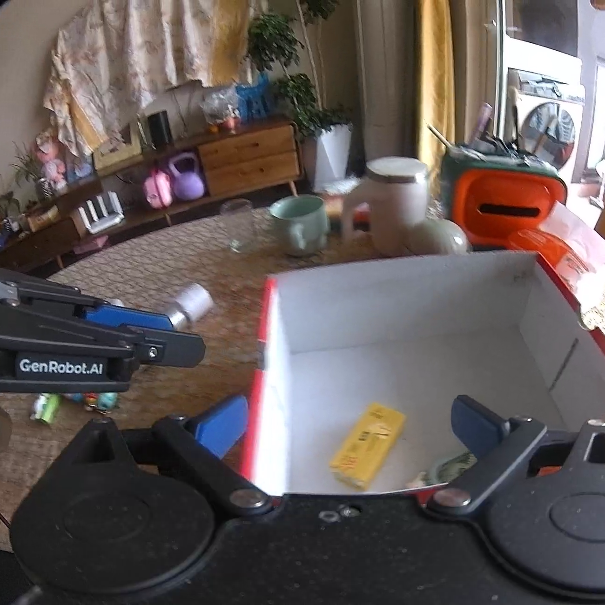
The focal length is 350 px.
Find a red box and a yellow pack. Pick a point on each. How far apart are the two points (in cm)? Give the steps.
Red box: pixel (497, 298), depth ≈ 35.0 cm
Yellow pack: pixel (368, 445), depth ≈ 25.9 cm
Offset in the image plane ≈ 18.7 cm
Depth offset = 35.0 - 25.9 = 9.1 cm
Straight-line distance = √(offset in the image plane² + depth offset²) = √(18.7² + 9.1²) = 20.8 cm
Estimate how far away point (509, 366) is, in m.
0.340
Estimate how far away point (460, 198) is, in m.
0.450
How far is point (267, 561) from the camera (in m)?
0.041
